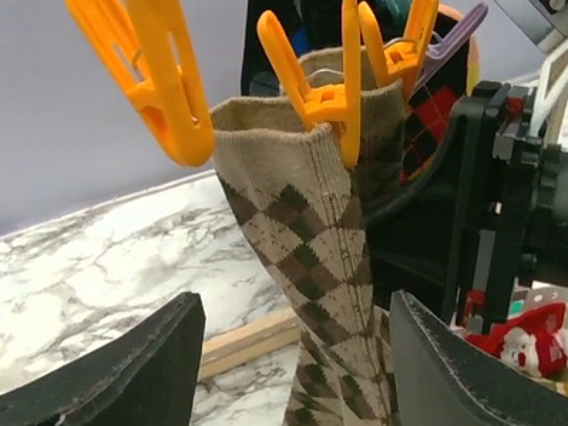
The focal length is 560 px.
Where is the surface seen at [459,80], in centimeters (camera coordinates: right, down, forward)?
(10.6, -8.0, 33.5)

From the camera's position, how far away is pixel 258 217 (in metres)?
0.21

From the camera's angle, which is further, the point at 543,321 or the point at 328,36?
the point at 543,321

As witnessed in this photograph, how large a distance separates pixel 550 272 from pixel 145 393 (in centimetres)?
17.6

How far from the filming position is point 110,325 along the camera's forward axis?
0.61 m

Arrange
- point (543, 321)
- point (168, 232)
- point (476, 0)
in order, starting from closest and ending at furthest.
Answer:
point (543, 321) → point (168, 232) → point (476, 0)

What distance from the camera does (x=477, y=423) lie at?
0.215 ft

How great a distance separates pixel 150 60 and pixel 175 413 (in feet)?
0.31

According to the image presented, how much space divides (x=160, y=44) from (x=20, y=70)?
1.912 feet

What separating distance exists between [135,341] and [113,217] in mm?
675

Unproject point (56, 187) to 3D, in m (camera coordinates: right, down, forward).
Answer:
(-0.299, -0.033, 0.757)

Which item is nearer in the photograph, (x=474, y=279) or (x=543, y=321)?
(x=474, y=279)

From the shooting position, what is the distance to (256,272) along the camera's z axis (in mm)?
646

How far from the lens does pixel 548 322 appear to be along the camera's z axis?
1.577 ft

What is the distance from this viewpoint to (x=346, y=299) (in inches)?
8.66

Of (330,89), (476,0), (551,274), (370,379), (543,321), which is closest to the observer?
(330,89)

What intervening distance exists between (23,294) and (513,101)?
23.81 inches

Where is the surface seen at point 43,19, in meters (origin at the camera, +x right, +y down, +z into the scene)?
(-0.264, -0.213, 0.639)

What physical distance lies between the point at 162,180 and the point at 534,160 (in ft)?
2.20

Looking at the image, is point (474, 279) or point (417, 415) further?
point (474, 279)

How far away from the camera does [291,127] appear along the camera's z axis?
208 millimetres

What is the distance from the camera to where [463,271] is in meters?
0.23

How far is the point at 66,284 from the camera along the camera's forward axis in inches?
26.13
